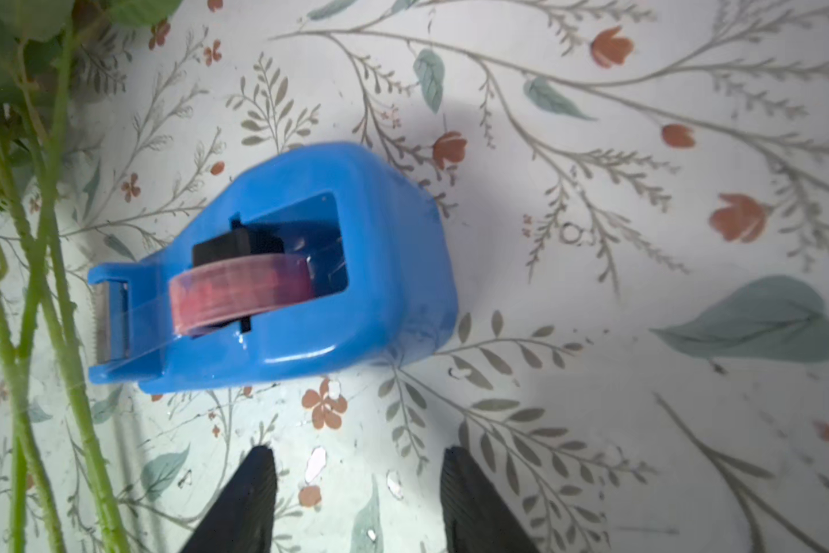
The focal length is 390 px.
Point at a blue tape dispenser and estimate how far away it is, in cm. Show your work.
Position in the image: (303, 280)
Opposite edges: (250, 169), (279, 379)
Size in pixels = √((279 − 250)² + (379 − 169)²) = 212 px
Real size ≈ 5.2 cm
Distance from the camera = focal length × real size / size in pixels = 390 × 5.2 / 212 = 9.6 cm
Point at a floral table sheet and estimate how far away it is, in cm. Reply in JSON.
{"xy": [636, 88], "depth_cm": 11.1}
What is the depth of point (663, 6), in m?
0.111
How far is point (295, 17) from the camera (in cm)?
16.9
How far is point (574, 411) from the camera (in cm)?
10.7
